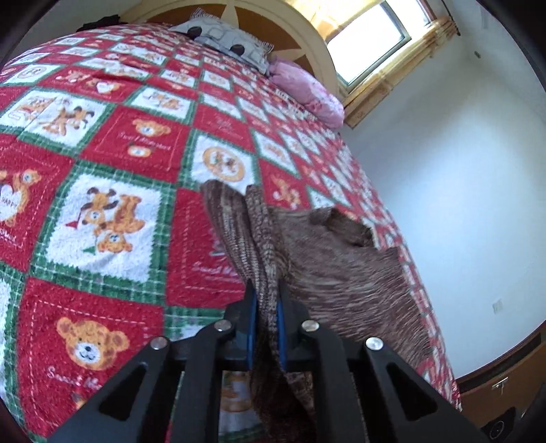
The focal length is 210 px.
I want the depth gap: how far behind the surface at (257, 254) is the surface at (430, 236)? In centimetres, please. Answer in a sentence. -> Measured from the camera, the surface at (430, 236) sits behind the surface at (257, 254) by 115.1 cm.
How far do you reckon the surface at (282, 333) is from the surface at (359, 254)? In centimetres, please. Answer in a sentence. -> Between the surface at (282, 333) and the surface at (359, 254), the distance is 24.9 cm.
Estimate the distance that separates the surface at (257, 254) and the surface at (220, 119). In centimetres, please. Answer in a sentence. -> The 3D distance between the surface at (257, 254) and the surface at (220, 119) comes to 23.3 cm.
Tell me the distance between the camera and the surface at (220, 119). In centimetres, please. Answer in a sentence. -> The surface at (220, 119) sits 27.1 cm from the camera.
I need to know which is nearer the camera, the surface at (282, 132) or the surface at (359, 254). Answer in a sentence. -> Out of the surface at (282, 132) and the surface at (359, 254), closest to the camera is the surface at (359, 254).
